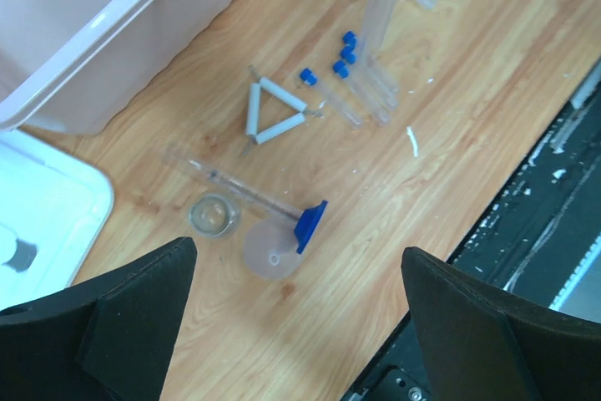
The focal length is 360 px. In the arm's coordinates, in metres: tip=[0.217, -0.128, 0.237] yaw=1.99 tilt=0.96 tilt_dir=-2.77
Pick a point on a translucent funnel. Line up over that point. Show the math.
Translucent funnel: pixel (270, 251)
Going straight down, the gripper lands at: (283, 240)
Offset right in the picture ~ -0.012 m
Offset up in the picture ~ -0.012 m
Picture right, in the arm's axes = (cos(yaw), sin(yaw)) = (cos(1.99), sin(1.99)) = (-0.407, 0.913)
Picture up, in the arm's axes = (-sin(yaw), cos(yaw)) = (-0.913, -0.407)
Move = offset right * picture right + offset up * picture up = -0.012 * (-0.407, 0.913) + (-0.012) * (-0.913, -0.407) = (0.016, -0.006) m
Target = tip + move = (0.217, -0.128) + (0.016, -0.006) = (0.233, -0.134) m
Length of the move = sqrt(0.016**2 + (-0.006)**2) = 0.017 m
Already lined up (within 0.02 m)? 0.017 < 0.02, so yes
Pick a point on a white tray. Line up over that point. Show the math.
White tray: pixel (14, 201)
Going straight down, the gripper lands at: (283, 240)
Offset right in the picture ~ -0.264 m
Offset up in the picture ~ 0.032 m
Picture right, in the arm's axes = (cos(yaw), sin(yaw)) = (cos(1.99), sin(1.99)) = (-0.407, 0.913)
Picture up, in the arm's axes = (-sin(yaw), cos(yaw)) = (-0.913, -0.407)
Move = offset right * picture right + offset up * picture up = -0.264 * (-0.407, 0.913) + 0.032 * (-0.913, -0.407) = (0.078, -0.254) m
Target = tip + move = (0.217, -0.128) + (0.078, -0.254) = (0.295, -0.382) m
Length of the move = sqrt(0.078**2 + (-0.254)**2) = 0.266 m
Already lined up (within 0.02 m)? 0.266 >= 0.02, so no
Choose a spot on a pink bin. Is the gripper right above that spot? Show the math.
Pink bin: pixel (64, 75)
Going straight down, the gripper lands at: (283, 240)
Offset right in the picture ~ -0.145 m
Offset up in the picture ~ 0.103 m
Picture right, in the arm's axes = (cos(yaw), sin(yaw)) = (cos(1.99), sin(1.99)) = (-0.407, 0.913)
Picture up, in the arm's axes = (-sin(yaw), cos(yaw)) = (-0.913, -0.407)
Move = offset right * picture right + offset up * picture up = -0.145 * (-0.407, 0.913) + 0.103 * (-0.913, -0.407) = (-0.035, -0.174) m
Target = tip + move = (0.217, -0.128) + (-0.035, -0.174) = (0.182, -0.302) m
Length of the move = sqrt((-0.035)**2 + (-0.174)**2) = 0.177 m
Lined up (within 0.02 m)? 0.177 >= 0.02, so no
